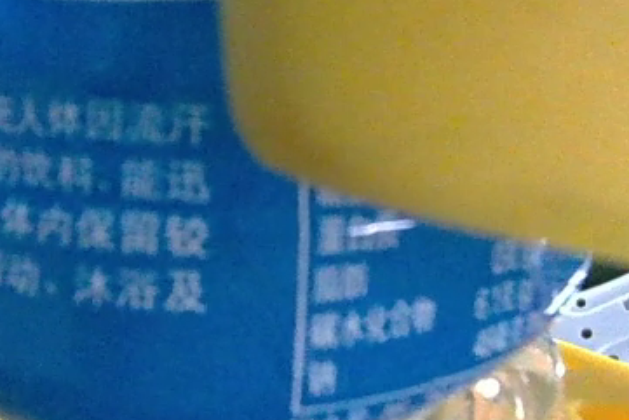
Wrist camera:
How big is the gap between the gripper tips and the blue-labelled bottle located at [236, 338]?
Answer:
approx. 4.3 centimeters
